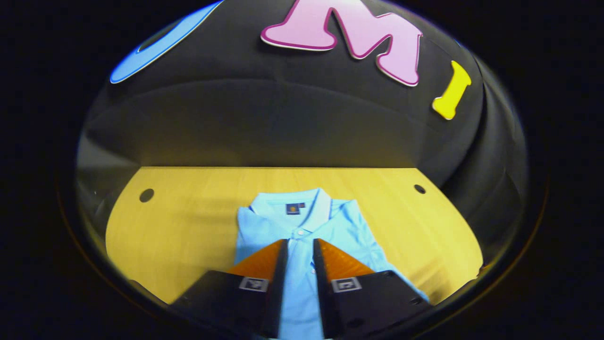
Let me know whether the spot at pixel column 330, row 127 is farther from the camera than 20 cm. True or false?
true
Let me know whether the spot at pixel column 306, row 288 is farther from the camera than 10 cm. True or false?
true
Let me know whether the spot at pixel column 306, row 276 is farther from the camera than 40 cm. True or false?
false
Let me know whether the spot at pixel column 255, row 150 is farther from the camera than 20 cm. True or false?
true
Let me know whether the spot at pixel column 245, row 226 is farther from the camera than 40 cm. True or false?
false
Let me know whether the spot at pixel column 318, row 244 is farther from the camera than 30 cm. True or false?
false
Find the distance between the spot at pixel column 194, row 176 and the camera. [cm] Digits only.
31.2
